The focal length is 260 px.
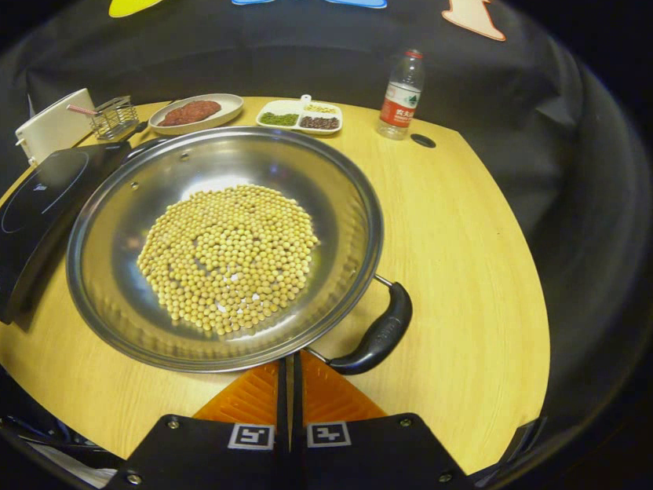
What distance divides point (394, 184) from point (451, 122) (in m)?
0.404

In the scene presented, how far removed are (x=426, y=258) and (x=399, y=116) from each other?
31.6 centimetres

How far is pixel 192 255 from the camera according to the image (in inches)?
8.05

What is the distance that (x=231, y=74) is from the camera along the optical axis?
473mm

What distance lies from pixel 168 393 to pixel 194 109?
56.8 centimetres

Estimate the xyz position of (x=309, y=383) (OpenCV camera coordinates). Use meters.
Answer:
(-0.005, 0.074, 0.102)

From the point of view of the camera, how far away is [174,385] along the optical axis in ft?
0.475

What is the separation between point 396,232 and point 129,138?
1.828ft

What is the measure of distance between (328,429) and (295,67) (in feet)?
2.251

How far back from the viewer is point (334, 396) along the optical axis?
91mm

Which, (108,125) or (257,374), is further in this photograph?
(108,125)

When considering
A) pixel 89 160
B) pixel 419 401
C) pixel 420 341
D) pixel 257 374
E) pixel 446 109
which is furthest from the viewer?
pixel 446 109

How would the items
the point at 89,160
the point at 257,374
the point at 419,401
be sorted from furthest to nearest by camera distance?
the point at 89,160, the point at 419,401, the point at 257,374

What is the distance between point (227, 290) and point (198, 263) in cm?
4.1

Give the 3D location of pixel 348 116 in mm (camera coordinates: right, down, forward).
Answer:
(61, -322, 496)

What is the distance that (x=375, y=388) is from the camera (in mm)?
173

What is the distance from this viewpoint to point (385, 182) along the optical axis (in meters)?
0.348

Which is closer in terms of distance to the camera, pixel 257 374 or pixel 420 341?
pixel 257 374

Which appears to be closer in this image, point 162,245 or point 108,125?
point 162,245

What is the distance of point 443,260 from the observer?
0.268 meters

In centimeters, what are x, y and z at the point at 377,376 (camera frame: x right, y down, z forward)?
(4.6, 12.1, 18.0)

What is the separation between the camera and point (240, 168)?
25.9cm

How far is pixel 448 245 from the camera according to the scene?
0.935 ft
